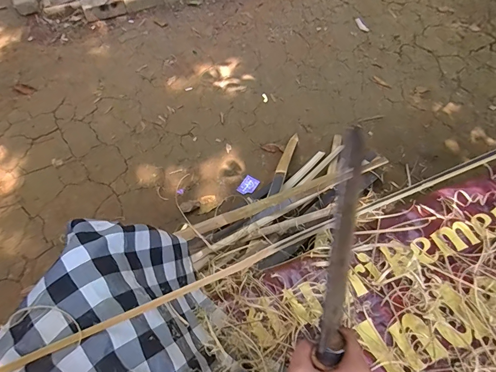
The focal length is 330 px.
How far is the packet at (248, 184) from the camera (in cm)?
127.4
